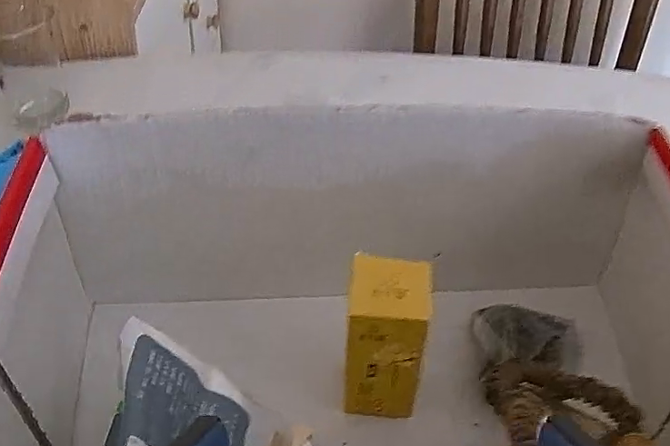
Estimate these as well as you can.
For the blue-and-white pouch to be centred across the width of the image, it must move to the right.
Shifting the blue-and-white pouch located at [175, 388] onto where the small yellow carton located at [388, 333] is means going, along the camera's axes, 7.9 cm right, 2.0 cm up and 1.6 cm forward.
